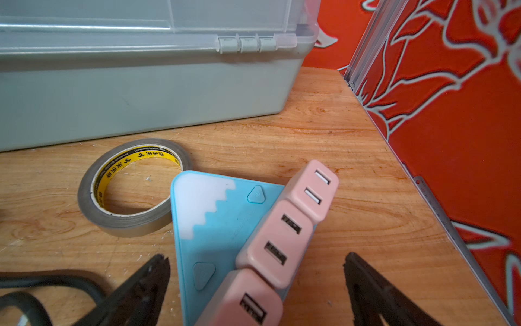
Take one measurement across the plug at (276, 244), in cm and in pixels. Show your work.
Actual size ≈ 3.9 cm
Edge pixels: (260, 275), (296, 207)
Size in pixels = √((296 − 260)² + (275 − 207)²) = 77 px
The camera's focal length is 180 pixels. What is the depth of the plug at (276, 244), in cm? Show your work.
Distance from the camera = focal length × actual size ÷ size in pixels = 180 × 3.9 ÷ 77 = 9.1 cm
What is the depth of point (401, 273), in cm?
17.0
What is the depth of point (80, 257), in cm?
14.8
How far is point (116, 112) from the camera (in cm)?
19.7
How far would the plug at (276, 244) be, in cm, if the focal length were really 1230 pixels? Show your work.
Distance from the camera = focal length × actual size ÷ size in pixels = 1230 × 3.9 ÷ 77 = 62.3 cm
